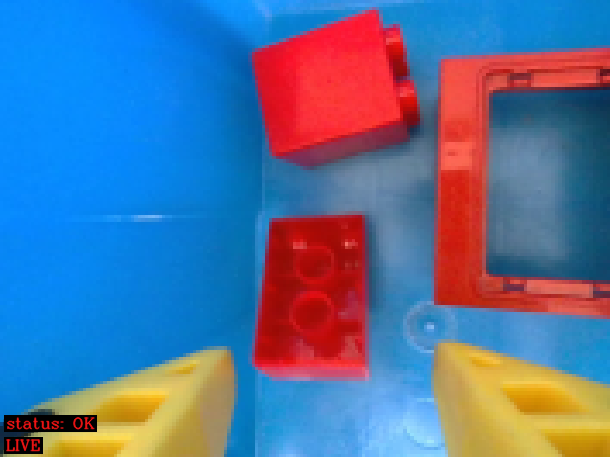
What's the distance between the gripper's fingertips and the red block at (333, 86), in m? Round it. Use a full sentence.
The red block at (333, 86) lies roughly 0.07 metres from the fingertips.

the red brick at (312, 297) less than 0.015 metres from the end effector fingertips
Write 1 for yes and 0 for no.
0

